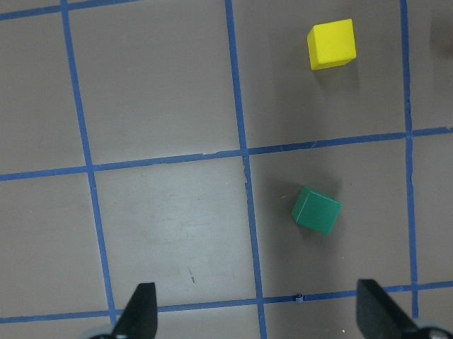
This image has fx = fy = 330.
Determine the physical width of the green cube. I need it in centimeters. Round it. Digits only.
6
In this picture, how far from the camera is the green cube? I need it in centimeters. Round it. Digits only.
45
